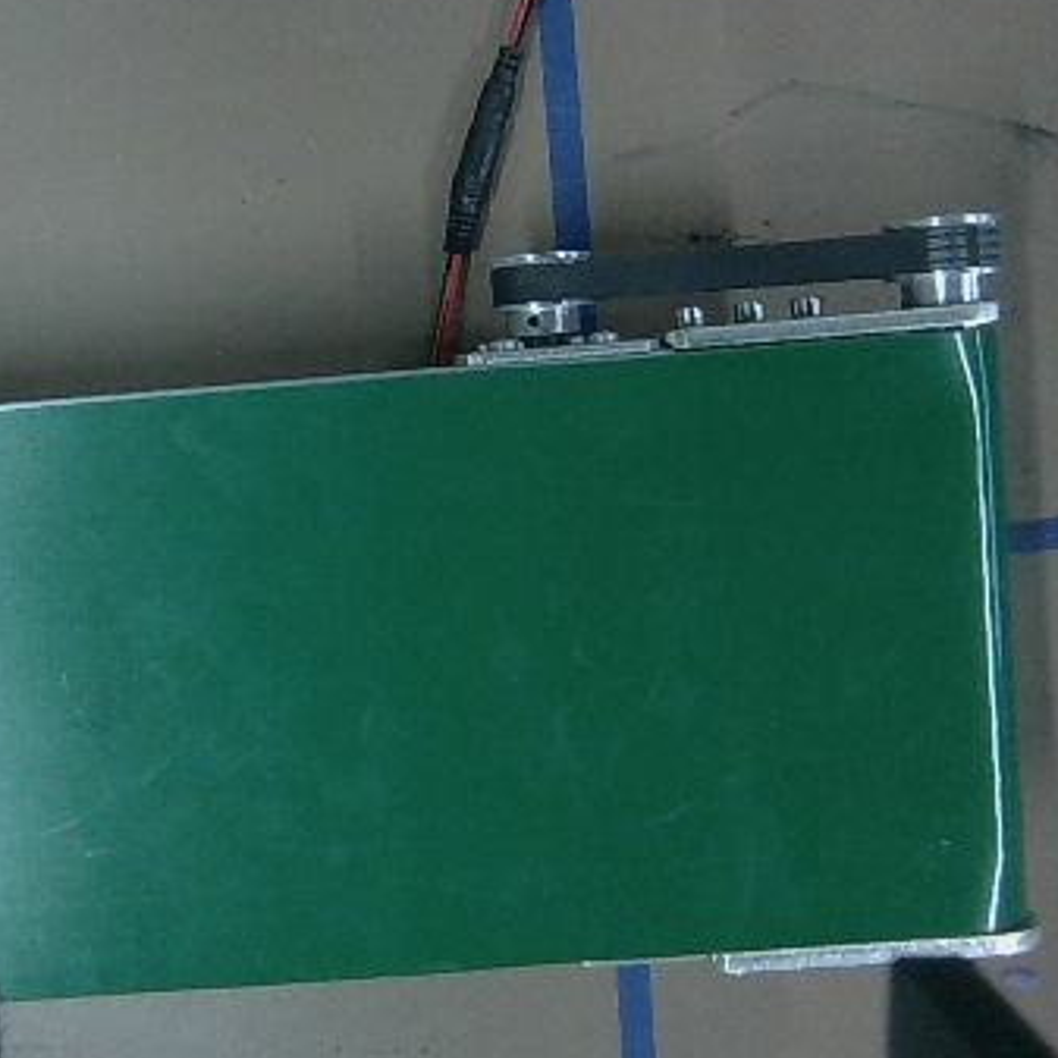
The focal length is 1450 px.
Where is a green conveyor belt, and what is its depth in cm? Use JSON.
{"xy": [158, 704], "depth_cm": 36.8}
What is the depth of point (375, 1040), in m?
0.437
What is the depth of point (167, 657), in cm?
36.7
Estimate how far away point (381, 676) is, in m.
0.366
